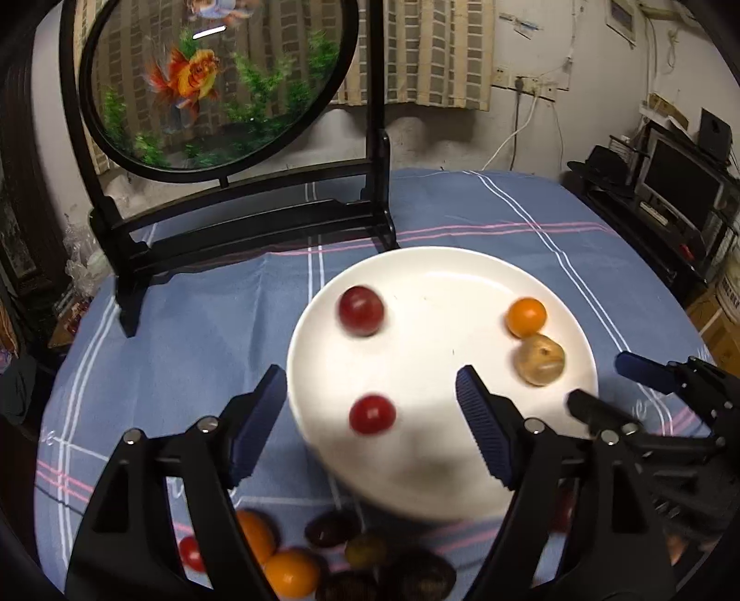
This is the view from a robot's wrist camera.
object width the small round red fruit at (373,414) (centimetres): 3.1
deeper of the round white ceramic plate at (444,277) and the small round red fruit at (373,414): round white ceramic plate
